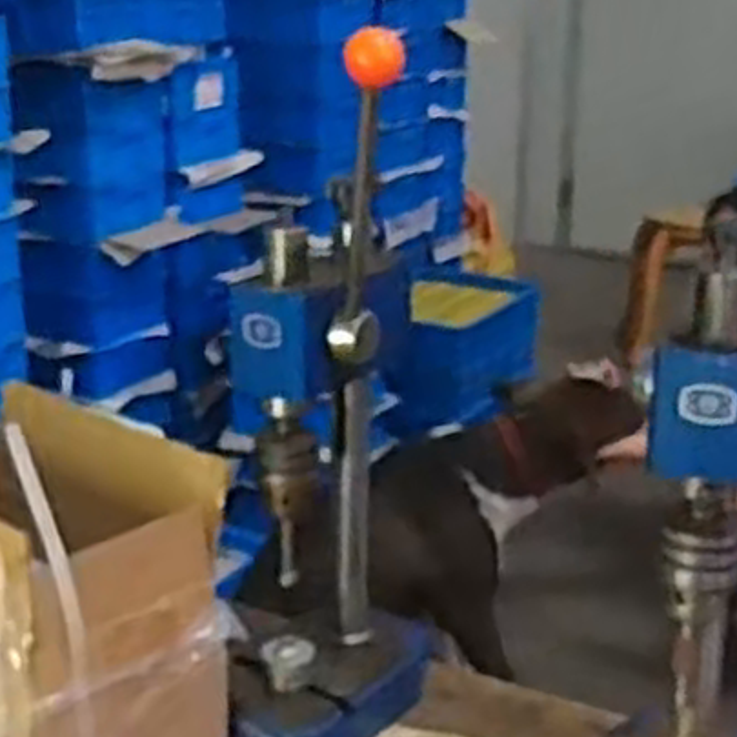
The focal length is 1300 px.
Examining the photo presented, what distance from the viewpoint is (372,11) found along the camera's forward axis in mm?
2879

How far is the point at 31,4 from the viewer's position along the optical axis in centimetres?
219.1

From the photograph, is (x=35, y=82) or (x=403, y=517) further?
(x=35, y=82)

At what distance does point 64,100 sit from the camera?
85.07 inches

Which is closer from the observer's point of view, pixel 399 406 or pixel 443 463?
pixel 443 463

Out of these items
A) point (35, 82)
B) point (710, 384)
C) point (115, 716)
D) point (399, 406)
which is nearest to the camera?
point (710, 384)

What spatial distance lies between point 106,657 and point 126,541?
0.253ft

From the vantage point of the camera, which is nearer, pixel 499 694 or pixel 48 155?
pixel 499 694

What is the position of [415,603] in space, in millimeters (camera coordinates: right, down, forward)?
(66, 331, 1836)

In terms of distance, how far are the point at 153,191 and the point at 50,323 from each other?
0.305 meters

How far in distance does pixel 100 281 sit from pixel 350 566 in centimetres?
138.5

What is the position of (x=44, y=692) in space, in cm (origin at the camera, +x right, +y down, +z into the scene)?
(-20.4, 20.4, 81.4)

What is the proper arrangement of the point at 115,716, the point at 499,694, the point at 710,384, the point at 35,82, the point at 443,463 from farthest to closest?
the point at 35,82
the point at 443,463
the point at 499,694
the point at 115,716
the point at 710,384

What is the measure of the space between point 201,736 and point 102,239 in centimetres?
149.2

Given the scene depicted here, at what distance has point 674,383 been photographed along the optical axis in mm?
747

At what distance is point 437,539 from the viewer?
181.8 centimetres

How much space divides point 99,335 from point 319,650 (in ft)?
4.527

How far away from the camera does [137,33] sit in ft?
7.436

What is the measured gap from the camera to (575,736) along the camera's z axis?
40.80 inches

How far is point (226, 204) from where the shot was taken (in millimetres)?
2535

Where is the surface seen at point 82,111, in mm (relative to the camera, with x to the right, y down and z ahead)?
(-481, -431, 2179)

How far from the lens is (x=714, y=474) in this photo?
29.42 inches

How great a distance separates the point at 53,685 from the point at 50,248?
156.1 centimetres
